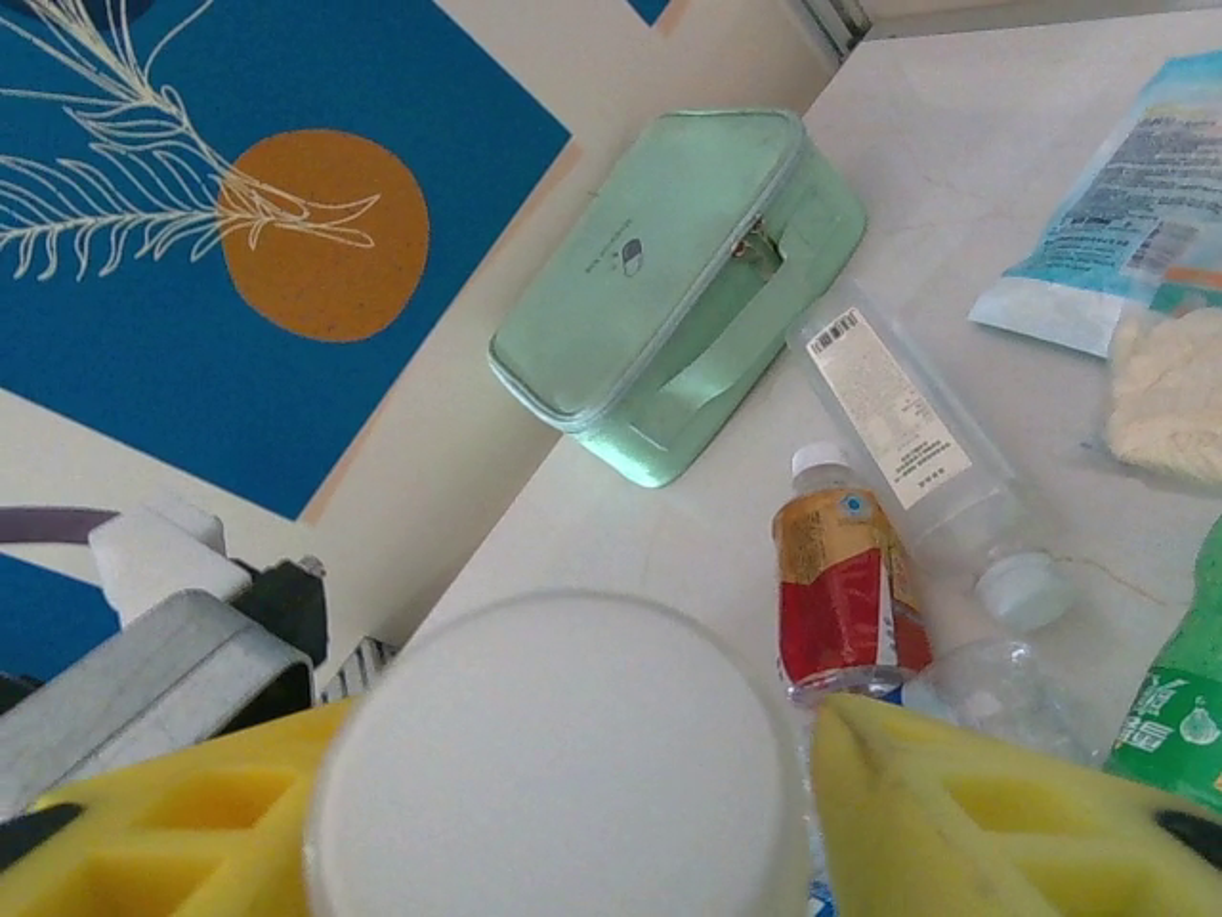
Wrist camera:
- the red-labelled bottle depth from viewpoint (meters): 0.318
- breadth of the mint-green zip pouch (meters): 0.241
- farther one between the mint-green zip pouch and the blue-white packet: mint-green zip pouch
- 3D distance between the blue-white packet at pixel [1146, 191] and the red-labelled bottle at pixel [850, 593] (meters): 0.242
